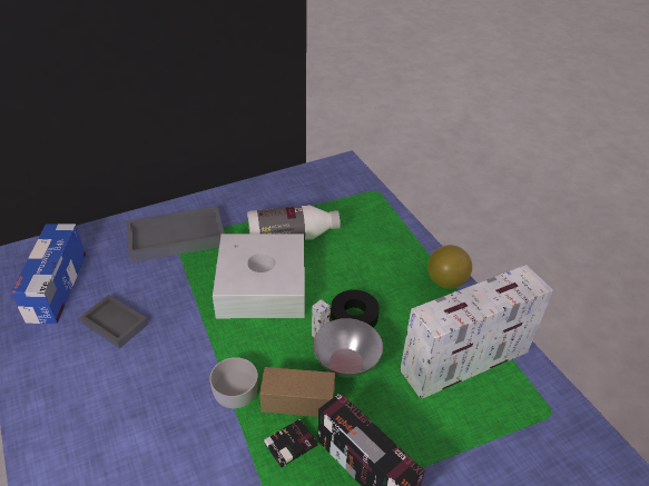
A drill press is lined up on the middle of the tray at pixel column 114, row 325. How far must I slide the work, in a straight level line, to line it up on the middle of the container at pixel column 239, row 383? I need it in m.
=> 0.22
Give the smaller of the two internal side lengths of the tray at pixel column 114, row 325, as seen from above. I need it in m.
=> 0.04
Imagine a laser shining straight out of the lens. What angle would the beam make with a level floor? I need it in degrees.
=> 42
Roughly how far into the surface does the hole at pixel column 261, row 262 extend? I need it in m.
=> 0.02
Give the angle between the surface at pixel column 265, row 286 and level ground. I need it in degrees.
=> 0
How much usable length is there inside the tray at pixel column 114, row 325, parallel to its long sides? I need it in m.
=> 0.07
